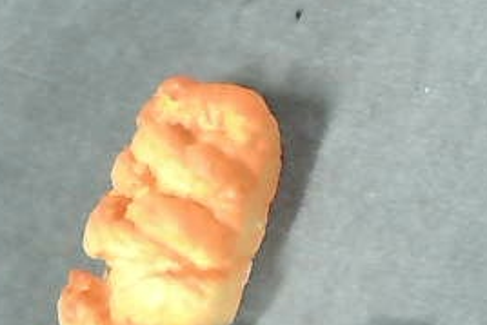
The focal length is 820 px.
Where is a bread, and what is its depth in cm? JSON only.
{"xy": [178, 226], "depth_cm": 28.0}
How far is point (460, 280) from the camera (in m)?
0.29
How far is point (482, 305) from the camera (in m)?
0.28
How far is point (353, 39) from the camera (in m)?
0.33
